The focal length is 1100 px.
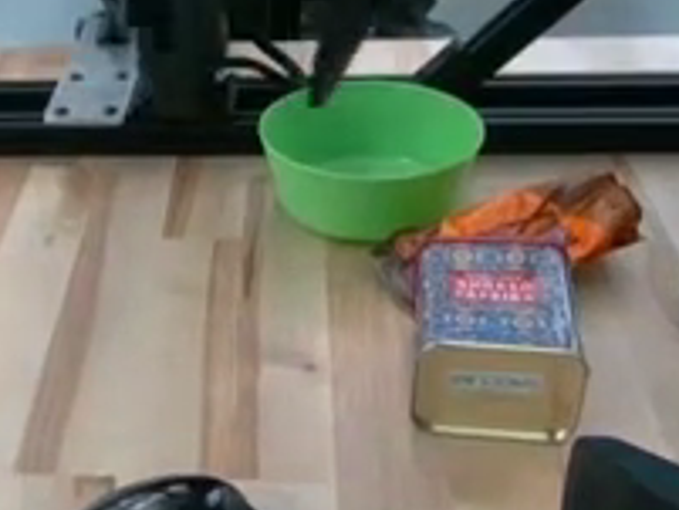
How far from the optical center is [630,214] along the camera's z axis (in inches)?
22.21

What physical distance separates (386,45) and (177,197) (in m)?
0.245

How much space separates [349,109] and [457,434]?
24.3cm

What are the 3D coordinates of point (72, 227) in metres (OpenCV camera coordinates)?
(-0.148, -0.015, 0.591)

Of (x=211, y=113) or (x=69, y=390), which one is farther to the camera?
(x=211, y=113)

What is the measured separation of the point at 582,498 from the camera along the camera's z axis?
0.108 m

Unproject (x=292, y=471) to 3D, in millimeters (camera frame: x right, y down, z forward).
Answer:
(-20, 86, 437)

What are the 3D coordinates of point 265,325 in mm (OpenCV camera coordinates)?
(-37, 34, 520)

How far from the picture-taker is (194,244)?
0.581 meters

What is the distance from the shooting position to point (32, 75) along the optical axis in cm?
74.1

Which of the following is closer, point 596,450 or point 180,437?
point 596,450

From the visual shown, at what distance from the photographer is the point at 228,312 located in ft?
1.740

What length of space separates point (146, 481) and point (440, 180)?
0.233 meters

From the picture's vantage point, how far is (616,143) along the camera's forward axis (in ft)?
2.218

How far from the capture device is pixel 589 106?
0.702 metres

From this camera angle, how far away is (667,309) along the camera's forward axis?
54.5 centimetres

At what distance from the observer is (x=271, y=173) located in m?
0.651

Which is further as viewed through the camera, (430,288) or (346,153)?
(346,153)

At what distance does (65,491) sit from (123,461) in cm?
2.8

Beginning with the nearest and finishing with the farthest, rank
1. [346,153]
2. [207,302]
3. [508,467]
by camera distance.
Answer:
[508,467]
[207,302]
[346,153]

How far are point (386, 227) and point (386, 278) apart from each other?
3.1 cm

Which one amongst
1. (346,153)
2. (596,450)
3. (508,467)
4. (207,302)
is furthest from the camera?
(346,153)

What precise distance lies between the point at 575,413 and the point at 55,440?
21.1 centimetres
